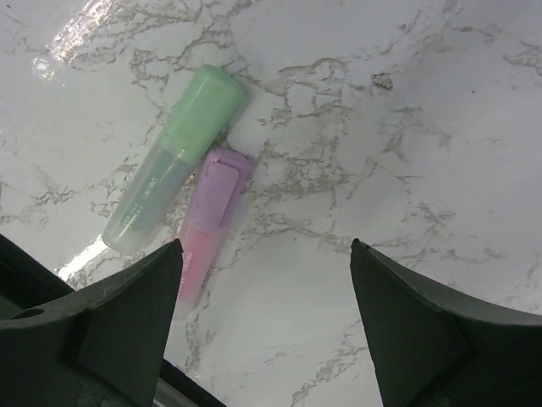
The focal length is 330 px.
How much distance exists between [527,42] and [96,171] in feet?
0.77

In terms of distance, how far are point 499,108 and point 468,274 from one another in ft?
0.36

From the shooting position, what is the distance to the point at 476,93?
17.2 centimetres

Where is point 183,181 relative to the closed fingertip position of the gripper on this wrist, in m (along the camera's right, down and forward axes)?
(-0.044, -0.033, 0.026)

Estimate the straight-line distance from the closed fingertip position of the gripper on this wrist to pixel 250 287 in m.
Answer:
0.08

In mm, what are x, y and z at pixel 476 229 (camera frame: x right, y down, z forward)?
(131, 16, 207)

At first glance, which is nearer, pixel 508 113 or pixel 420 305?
pixel 420 305

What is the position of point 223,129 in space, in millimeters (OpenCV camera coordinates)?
(-24, -40, 176)

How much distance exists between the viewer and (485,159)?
188mm

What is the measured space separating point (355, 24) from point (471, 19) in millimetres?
56

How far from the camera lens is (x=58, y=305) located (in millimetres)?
82

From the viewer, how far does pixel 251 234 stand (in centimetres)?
20.4

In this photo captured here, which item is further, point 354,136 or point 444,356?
point 354,136

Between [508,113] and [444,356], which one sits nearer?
[444,356]

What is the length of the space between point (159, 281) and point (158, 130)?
0.295ft

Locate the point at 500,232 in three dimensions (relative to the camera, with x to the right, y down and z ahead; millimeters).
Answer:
(148, 18, 209)

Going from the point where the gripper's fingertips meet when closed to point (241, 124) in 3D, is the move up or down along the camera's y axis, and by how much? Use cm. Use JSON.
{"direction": "up", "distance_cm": 6.3}

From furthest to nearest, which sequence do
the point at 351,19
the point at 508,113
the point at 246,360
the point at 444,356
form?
the point at 246,360
the point at 508,113
the point at 351,19
the point at 444,356

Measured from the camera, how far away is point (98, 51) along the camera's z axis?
15.9 cm

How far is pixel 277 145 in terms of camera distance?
181mm

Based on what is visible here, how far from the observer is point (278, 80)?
0.547ft

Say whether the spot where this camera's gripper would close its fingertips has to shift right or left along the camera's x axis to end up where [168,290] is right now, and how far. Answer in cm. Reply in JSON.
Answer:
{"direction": "left", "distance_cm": 3.8}

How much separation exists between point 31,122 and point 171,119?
0.258 ft

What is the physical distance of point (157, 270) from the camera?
0.12 m

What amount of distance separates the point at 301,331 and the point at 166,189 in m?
0.14

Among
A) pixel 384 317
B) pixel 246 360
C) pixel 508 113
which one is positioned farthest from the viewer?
pixel 246 360

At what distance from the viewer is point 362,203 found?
0.648ft
